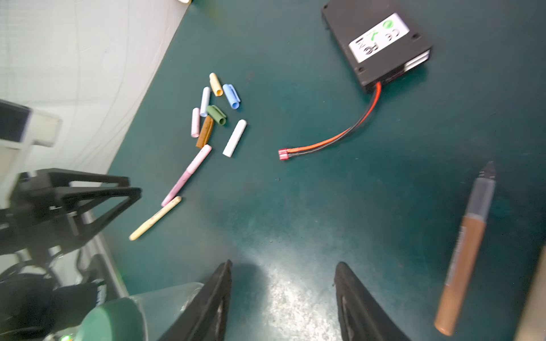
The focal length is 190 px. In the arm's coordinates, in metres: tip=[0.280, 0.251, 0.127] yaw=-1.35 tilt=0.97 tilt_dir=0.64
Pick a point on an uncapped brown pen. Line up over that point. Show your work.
Uncapped brown pen: at (466, 248)
Where the gripper would land: (342, 260)
Error right in the picture: about 0.095 m
Error up in the picture: about 0.011 m
Picture right, in the arm's axes = (cos(yaw), sin(yaw)) = (cos(-1.35), sin(-1.35)) = (0.219, -0.976)
Picture up, in the arm's axes = (-sin(yaw), cos(yaw)) = (0.976, 0.219)
Move = error right * picture right + error up * picture up = 0.095 * (0.219, -0.976) + 0.011 * (0.976, 0.219) = (0.032, -0.090) m
Target = tip + move = (0.280, 0.251) + (0.032, -0.090) = (0.312, 0.161) m
Length of the move = sqrt(0.032^2 + (-0.090)^2) = 0.096 m
Already lined up (within 0.02 m)? 0.096 >= 0.02, so no
